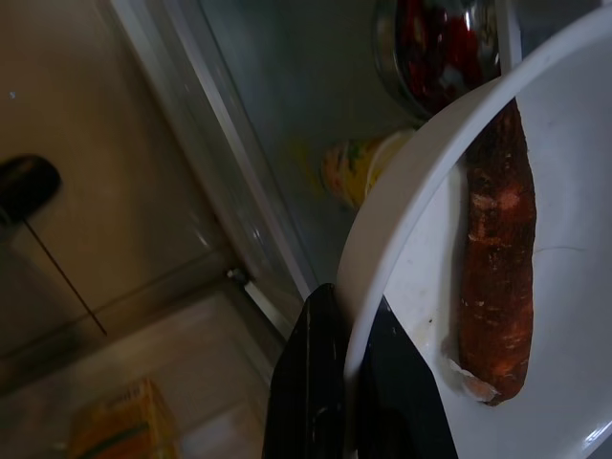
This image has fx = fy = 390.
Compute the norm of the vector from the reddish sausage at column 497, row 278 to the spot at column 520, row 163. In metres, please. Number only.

0.04

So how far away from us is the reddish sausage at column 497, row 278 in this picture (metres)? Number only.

0.13

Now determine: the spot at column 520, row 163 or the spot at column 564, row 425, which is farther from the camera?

spot at column 564, row 425

